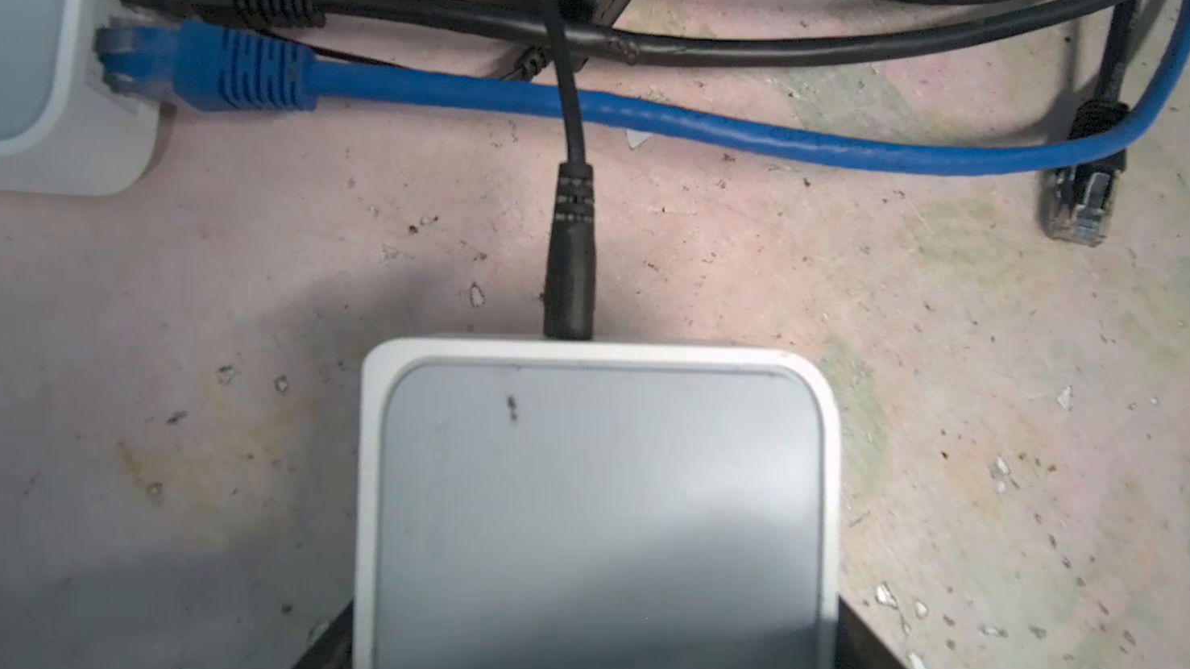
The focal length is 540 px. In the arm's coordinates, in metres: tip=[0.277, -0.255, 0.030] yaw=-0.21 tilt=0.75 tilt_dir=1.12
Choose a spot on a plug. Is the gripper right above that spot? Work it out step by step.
Plug: pixel (1084, 186)
Going straight down, the gripper lands at: (583, 609)
Error right in the image ~ 0.150 m
Error up in the image ~ 0.091 m
Image right, in the arm's axes = (cos(yaw), sin(yaw)) = (cos(-0.21), sin(-0.21)) = (0.978, -0.208)
Image up, in the arm's axes = (-sin(yaw), cos(yaw)) = (0.208, 0.978)
Move = error right * image right + error up * image up = 0.150 * (0.978, -0.208) + 0.091 * (0.208, 0.978) = (0.166, 0.058) m
Goal = tip + move = (0.277, -0.255) + (0.166, 0.058) = (0.443, -0.197) m
Length of the move = sqrt(0.166**2 + 0.058**2) = 0.176 m
Lined up (within 0.02 m)? 0.176 >= 0.02, so no
